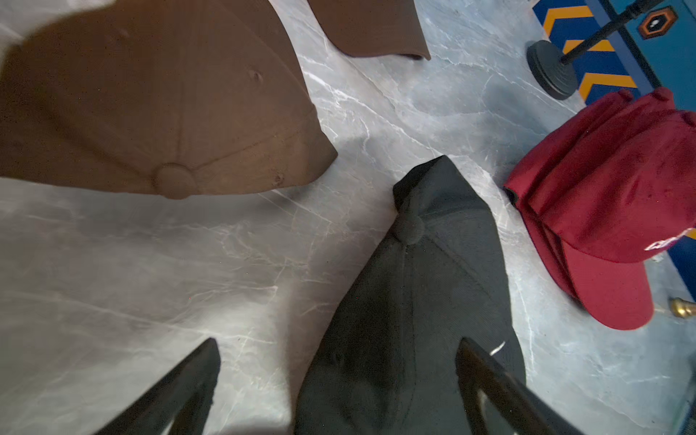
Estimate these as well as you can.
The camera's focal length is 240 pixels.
Q: Turn the picture a quarter turn clockwise: would the red cap at (600, 186) be above or below the black cap at (429, 293)?
A: Below.
Q: With focus locked on the red cap at (600, 186), does the black cap at (429, 293) sit behind the focus or in front of the focus?
A: In front of the focus.
Q: If a lamp at the camera lit two equally pale objects, which would get more light, the red cap at (600, 186) or the black cap at (429, 293)?
A: The black cap.
Q: For someone facing the lens head-on, which arm, left or right, could reach the red cap at (600, 186) without crossing their body?
A: Left.
